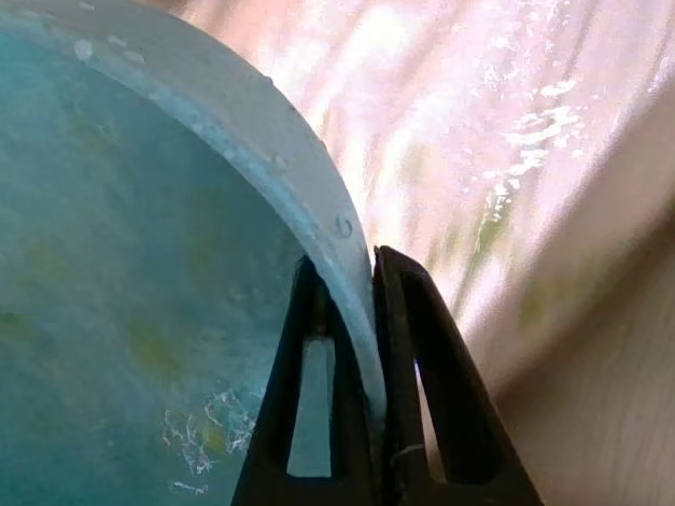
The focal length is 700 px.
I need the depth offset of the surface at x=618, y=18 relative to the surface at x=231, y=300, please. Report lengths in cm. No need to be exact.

17

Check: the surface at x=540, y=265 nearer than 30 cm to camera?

no

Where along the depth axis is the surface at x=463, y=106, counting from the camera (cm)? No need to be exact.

34

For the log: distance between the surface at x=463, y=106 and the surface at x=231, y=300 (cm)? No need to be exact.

21

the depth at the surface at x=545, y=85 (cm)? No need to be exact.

33

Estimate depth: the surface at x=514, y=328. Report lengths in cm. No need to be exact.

37

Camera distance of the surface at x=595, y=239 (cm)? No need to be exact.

35

